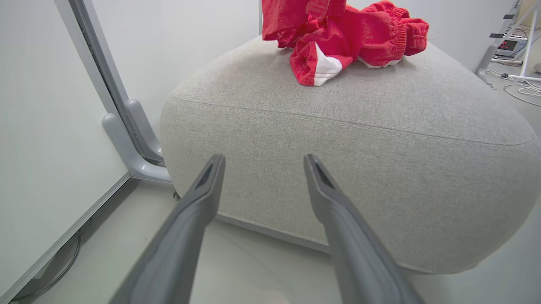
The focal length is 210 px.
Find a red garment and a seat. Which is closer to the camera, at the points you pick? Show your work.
Red garment: at (337, 34), depth ≈ 28.5 cm
Seat: at (423, 144), depth ≈ 22.2 cm
Depths: 22.2 < 28.5
Answer: seat
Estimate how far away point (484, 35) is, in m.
0.986
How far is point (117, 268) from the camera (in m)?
0.428
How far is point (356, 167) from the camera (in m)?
0.245
